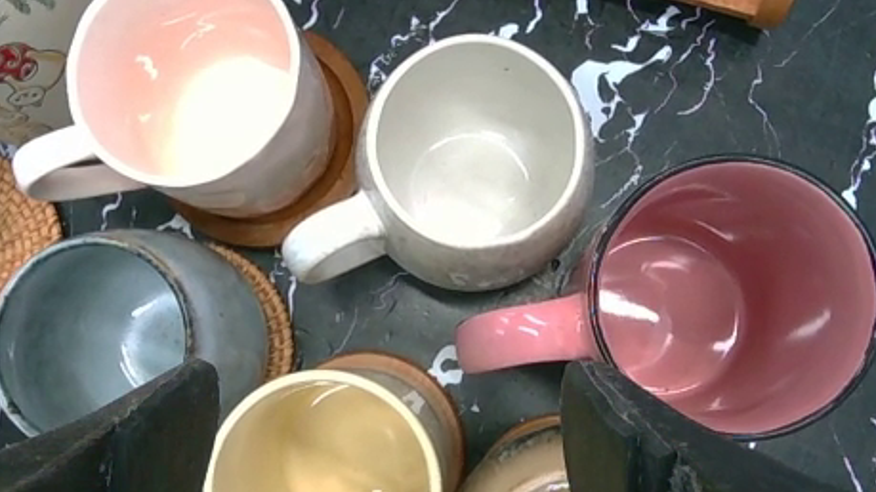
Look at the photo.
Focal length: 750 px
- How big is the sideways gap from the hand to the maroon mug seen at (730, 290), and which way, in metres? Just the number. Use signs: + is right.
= 0.142
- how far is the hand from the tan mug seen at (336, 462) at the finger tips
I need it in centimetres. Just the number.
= 20.7
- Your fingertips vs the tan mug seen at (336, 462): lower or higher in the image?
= Higher.
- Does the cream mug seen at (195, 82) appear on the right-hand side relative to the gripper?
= No.
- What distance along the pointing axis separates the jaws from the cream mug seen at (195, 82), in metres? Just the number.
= 0.192
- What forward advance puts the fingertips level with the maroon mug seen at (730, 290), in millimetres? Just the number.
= 124
